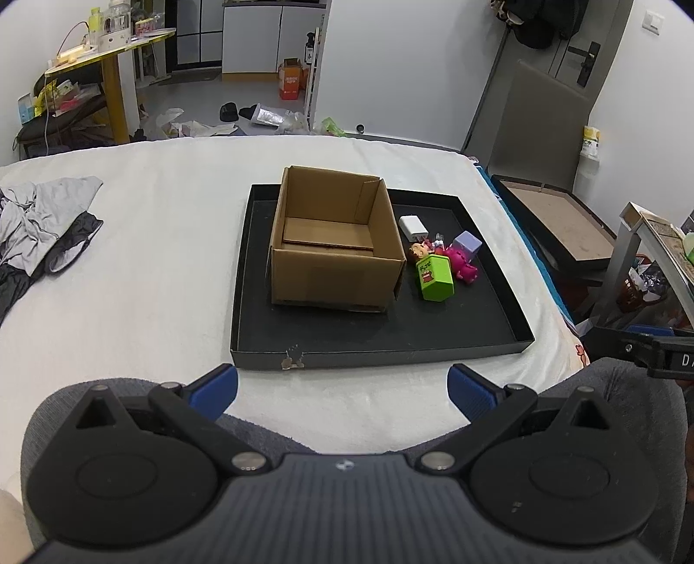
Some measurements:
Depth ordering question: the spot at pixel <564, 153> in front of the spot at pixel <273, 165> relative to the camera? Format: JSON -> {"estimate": false}
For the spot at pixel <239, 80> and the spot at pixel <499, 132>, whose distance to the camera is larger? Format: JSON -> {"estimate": "spot at pixel <239, 80>"}
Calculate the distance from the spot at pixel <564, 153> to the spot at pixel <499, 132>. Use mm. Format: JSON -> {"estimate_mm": 297}
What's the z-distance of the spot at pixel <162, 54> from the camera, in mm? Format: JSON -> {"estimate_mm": 2144}
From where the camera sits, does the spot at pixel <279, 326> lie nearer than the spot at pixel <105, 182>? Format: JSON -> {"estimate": true}
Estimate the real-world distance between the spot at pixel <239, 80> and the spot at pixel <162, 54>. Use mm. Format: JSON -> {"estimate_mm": 1024}
